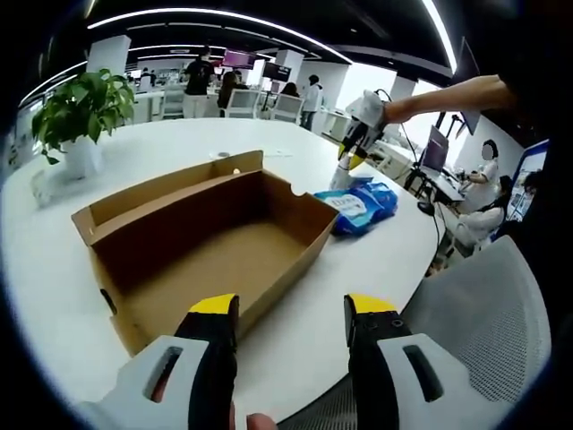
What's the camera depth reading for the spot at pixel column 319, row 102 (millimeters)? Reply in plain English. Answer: About 3296 millimetres from the camera.
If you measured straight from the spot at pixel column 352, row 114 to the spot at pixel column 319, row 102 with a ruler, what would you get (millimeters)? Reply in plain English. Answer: Straight line: 3577 millimetres.
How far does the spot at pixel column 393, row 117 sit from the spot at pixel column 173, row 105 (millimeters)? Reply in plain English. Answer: About 3143 millimetres apart.
